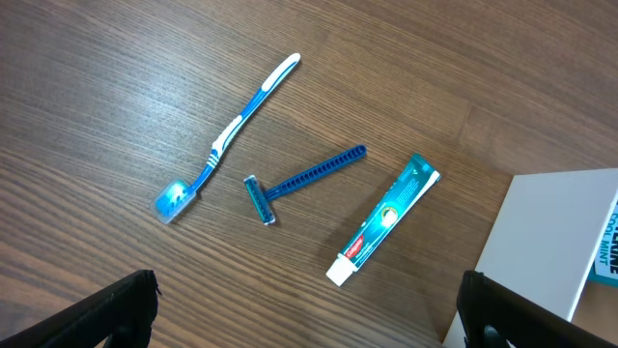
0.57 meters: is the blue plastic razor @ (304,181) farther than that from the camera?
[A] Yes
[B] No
B
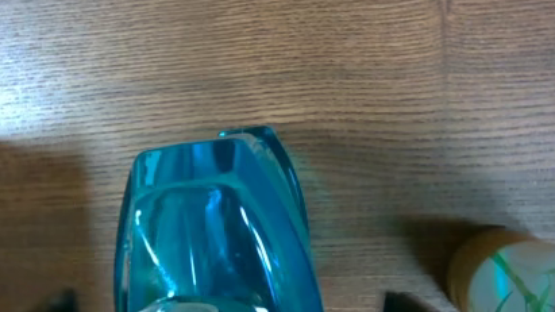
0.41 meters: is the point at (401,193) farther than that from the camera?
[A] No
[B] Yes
A
